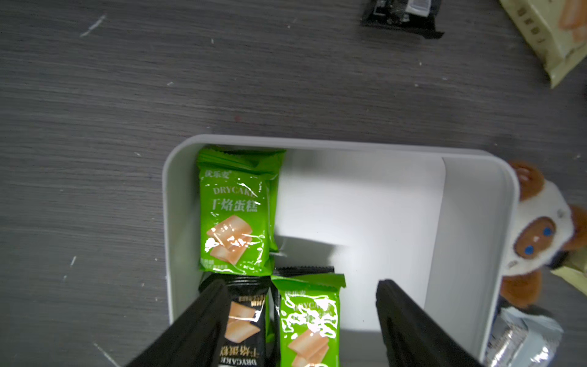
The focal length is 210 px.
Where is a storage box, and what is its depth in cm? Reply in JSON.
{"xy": [402, 213], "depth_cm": 16.3}
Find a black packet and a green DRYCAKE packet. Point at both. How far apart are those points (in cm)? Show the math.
Black packet: pixel (410, 16), depth ≈ 13.3 cm
Green DRYCAKE packet: pixel (308, 337), depth ≈ 13.9 cm
Gap in the image plane ≈ 21.0 cm
Depth gap = 13.9 − 13.3 = 0.6 cm
Distance = √(gap in the image plane² + depth gap²) = √(21.0² + 0.6²) = 21.0 cm
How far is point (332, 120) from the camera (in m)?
0.155
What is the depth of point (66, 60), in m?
0.144
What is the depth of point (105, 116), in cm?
15.1
